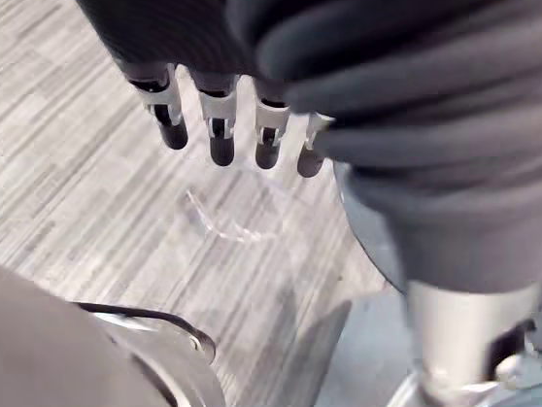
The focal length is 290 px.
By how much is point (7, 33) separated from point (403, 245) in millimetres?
935

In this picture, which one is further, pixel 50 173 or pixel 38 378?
pixel 50 173

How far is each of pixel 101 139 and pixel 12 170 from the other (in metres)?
0.161

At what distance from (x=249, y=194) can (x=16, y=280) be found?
49.9 centimetres

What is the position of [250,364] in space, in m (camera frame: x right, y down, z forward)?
(-0.036, 0.284, 0.515)

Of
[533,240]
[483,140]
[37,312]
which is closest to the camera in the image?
[483,140]

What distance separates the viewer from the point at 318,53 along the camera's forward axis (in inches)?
2.45

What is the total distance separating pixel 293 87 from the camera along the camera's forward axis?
76mm

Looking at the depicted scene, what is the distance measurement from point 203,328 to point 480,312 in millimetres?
488

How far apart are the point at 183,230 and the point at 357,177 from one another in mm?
526

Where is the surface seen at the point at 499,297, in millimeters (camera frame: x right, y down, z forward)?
(88, 36, 107)

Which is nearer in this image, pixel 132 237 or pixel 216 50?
pixel 216 50

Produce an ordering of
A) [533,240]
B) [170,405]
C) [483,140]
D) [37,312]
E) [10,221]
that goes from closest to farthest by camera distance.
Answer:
[483,140] → [533,240] → [37,312] → [170,405] → [10,221]

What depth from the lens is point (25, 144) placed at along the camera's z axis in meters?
0.601

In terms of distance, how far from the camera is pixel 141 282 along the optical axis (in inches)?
21.27

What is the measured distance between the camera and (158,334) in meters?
0.212

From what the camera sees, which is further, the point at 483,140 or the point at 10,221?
the point at 10,221

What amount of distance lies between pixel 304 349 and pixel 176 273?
27.5cm

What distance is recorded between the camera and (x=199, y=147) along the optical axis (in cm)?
65.0

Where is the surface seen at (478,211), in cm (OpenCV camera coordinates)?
(5.7, 0.2, 7.7)

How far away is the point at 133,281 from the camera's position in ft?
1.771

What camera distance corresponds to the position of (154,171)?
2.017 ft

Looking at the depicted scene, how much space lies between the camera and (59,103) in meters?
0.638
